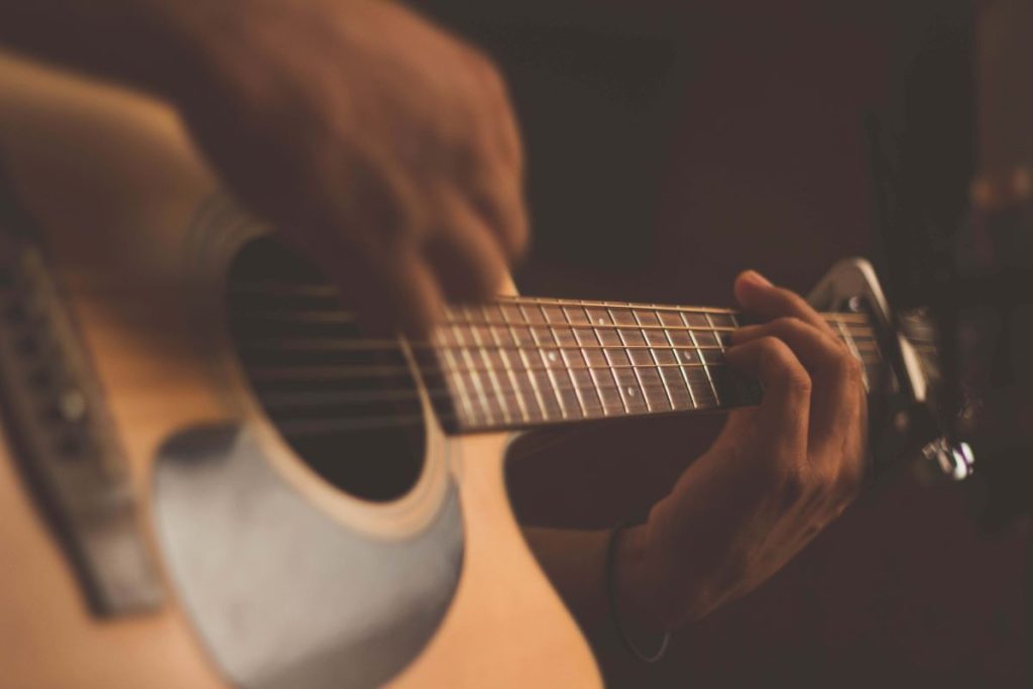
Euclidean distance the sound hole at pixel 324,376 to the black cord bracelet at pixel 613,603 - 11 in
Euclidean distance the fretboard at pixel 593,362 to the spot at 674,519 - 6 in
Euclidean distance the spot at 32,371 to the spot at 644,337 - 11 in
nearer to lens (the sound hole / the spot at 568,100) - The sound hole
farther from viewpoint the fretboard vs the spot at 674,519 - The spot at 674,519
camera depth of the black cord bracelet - 24 in
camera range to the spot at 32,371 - 13 in
